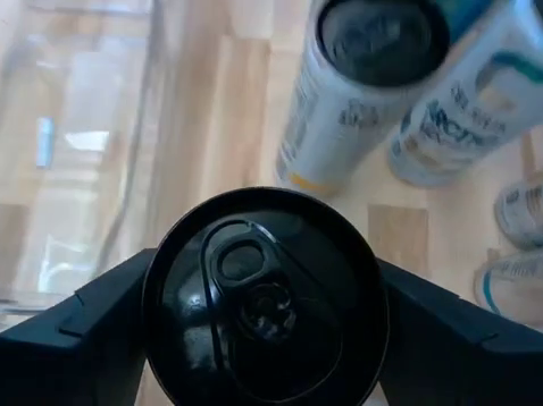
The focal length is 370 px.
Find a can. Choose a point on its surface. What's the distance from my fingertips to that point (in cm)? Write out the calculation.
Where the fingertips would meet: pixel (255, 269), depth ≈ 11.0 cm
Can: pixel (511, 83), depth ≈ 17.4 cm
Ahead = object depth - fingertip depth = 17.4 - 11.0 = 6.4 cm
Right of the fingertips ≈ 12.8 cm
Down from the fingertips ≈ -7.7 cm
Distance = √(ahead² + right² + down²) = √(6.4² + 12.8² + (-7.7)²) = 16.3 cm
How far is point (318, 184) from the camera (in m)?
0.247
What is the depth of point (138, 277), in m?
0.085
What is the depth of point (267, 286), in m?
0.081
